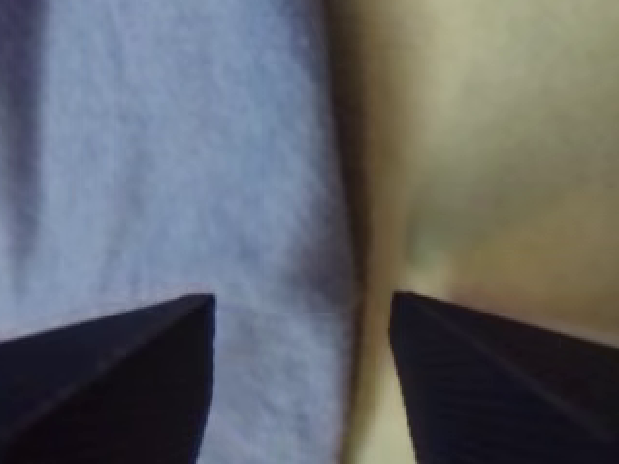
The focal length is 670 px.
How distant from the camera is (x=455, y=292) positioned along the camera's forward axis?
0.392 ft

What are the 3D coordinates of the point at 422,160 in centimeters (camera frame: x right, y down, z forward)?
(2.0, -1.3, 11.7)

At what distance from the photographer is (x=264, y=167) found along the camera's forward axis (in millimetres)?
131

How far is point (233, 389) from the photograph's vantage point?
0.15m

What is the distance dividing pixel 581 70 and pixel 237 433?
0.376ft

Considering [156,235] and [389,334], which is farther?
[156,235]

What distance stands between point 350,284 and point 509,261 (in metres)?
0.03

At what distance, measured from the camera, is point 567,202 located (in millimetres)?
103

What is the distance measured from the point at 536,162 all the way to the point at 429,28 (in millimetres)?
29

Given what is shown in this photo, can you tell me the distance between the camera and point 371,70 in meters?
0.12

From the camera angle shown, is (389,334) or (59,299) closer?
(389,334)

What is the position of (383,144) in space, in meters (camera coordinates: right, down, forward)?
(0.013, -0.016, 0.121)

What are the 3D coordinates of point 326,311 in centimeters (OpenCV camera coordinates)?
(0.3, 1.6, 13.4)

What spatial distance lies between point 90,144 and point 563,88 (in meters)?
0.12

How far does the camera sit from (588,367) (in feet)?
0.21

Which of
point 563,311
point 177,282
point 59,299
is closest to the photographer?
point 563,311

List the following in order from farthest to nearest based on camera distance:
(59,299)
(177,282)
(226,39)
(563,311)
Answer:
(59,299) → (177,282) → (226,39) → (563,311)

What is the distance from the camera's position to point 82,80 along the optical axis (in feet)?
0.53

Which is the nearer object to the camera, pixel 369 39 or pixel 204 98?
pixel 369 39

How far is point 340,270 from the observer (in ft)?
0.43

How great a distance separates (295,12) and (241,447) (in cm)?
10.4

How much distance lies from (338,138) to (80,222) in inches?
3.47

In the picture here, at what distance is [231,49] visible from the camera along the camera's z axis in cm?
13.0
